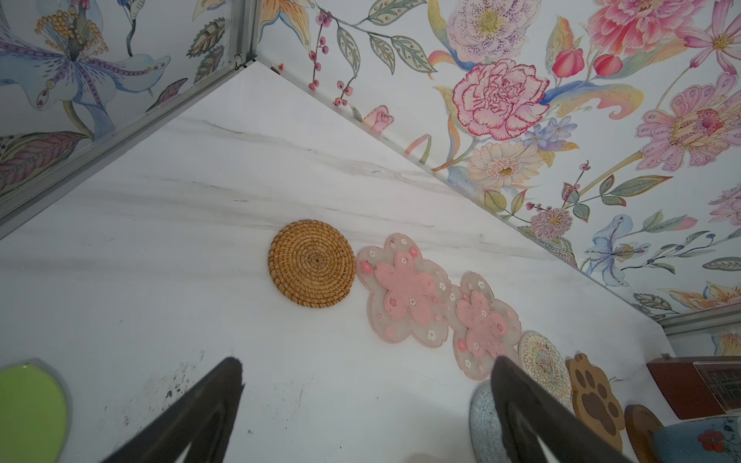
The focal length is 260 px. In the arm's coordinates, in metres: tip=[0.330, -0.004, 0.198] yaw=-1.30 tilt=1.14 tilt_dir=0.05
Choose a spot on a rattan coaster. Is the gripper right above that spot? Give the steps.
Rattan coaster: at (310, 256)
Going straight down, the gripper lands at: (273, 406)
Offset right in the picture ≈ 0.013 m
Offset up in the picture ≈ 0.144 m
Picture right, in the arm's axes = (cos(yaw), sin(yaw)) = (cos(-1.30), sin(-1.30)) = (0.267, -0.964)
Picture up, in the arm's axes = (-sin(yaw), cos(yaw)) = (0.964, 0.267)
Move = offset right × picture right + offset up × picture up = 0.013 × (0.267, -0.964) + 0.144 × (0.964, 0.267) = (0.142, 0.026) m
Goal = tip + move = (0.330, -0.004) + (0.142, 0.026) = (0.472, 0.022) m
Length of the move = √(0.142² + 0.026²) = 0.144 m
Lined up (within 0.02 m)? 0.144 ≥ 0.02, so no
